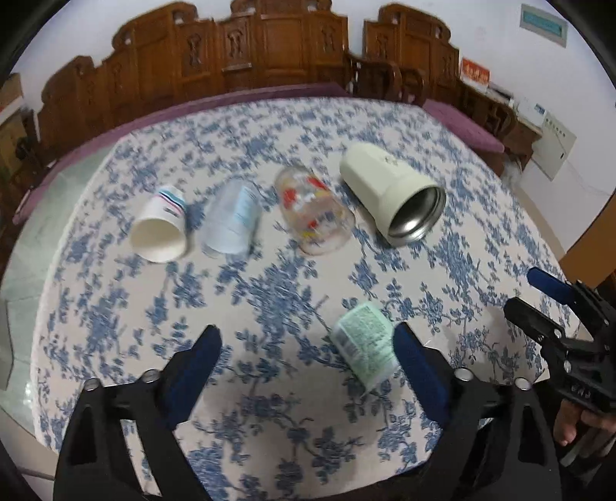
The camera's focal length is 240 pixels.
**Question:** How far off is the spot at pixel (271, 134) from whoever took this picture in centimetres? Tell me briefly.
**Answer:** The camera is 43.4 cm from the spot at pixel (271, 134).

**Question:** Between the spot at pixel (158, 135) and the spot at pixel (236, 187), which is at greater depth? Tell me briefly.
**Answer:** The spot at pixel (158, 135).

**Question:** Depth of the spot at pixel (469, 133) from the viewer in centimetres? Tell me briefly.
**Answer:** I'd say 78.8 cm.

